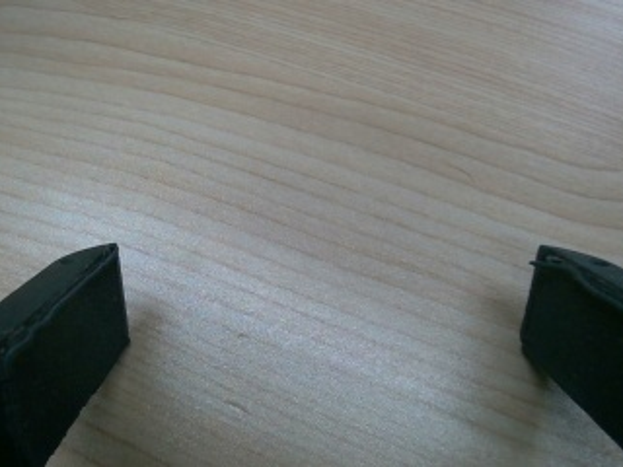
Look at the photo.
### Distance to the point at (357, 41) exceeds distance to the point at (368, 275) by how much?
A. 7.3 centimetres B. 14.7 centimetres C. 29.4 centimetres D. 3.7 centimetres
D

### Distance to the point at (456, 35) exceeds distance to the point at (409, 144) by how much?
2.1 centimetres

### How far away from the viewer does the point at (259, 37) sit?
A. 14.1 centimetres B. 25.2 centimetres C. 45.1 centimetres D. 7.9 centimetres
A

### Checking: how far is the point at (178, 121) from my camera right now?
A. 22.7 centimetres B. 12.4 centimetres
B

### Q: distance between the point at (456, 35) and the point at (368, 275)?
A. 14.2 centimetres B. 9.3 centimetres
B

